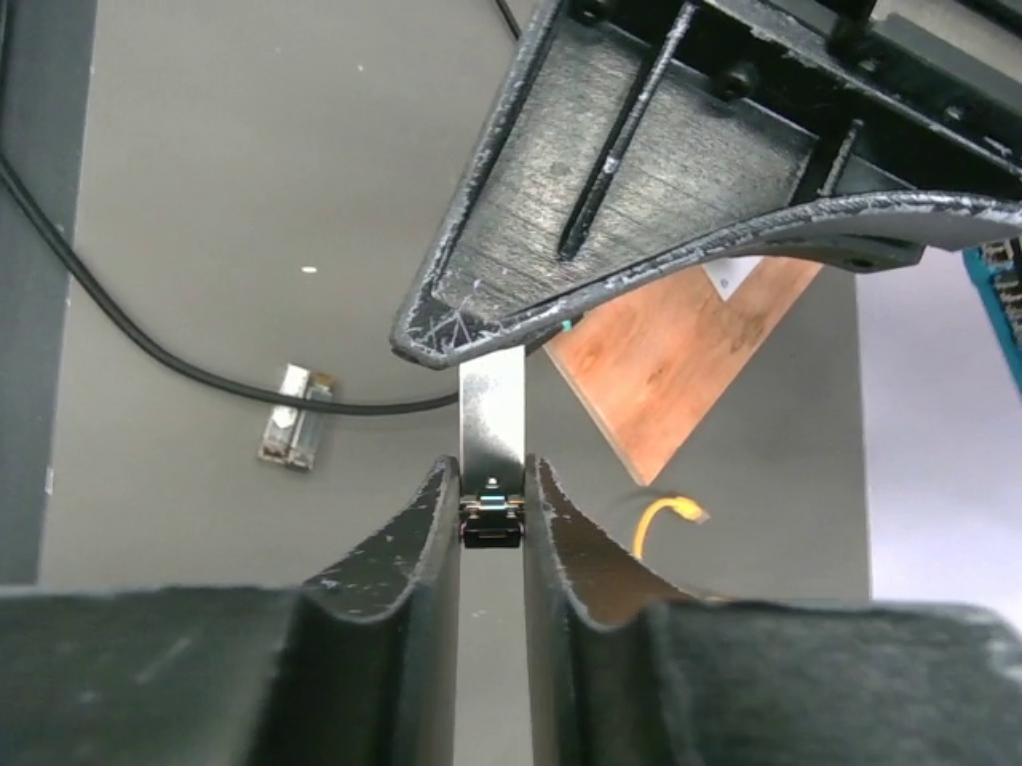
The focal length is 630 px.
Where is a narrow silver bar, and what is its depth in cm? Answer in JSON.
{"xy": [491, 382], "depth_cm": 13.0}
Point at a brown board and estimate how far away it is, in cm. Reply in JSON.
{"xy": [650, 359], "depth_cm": 49.5}
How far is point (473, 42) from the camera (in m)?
0.449
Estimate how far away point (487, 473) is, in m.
0.132
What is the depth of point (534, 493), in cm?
11.9
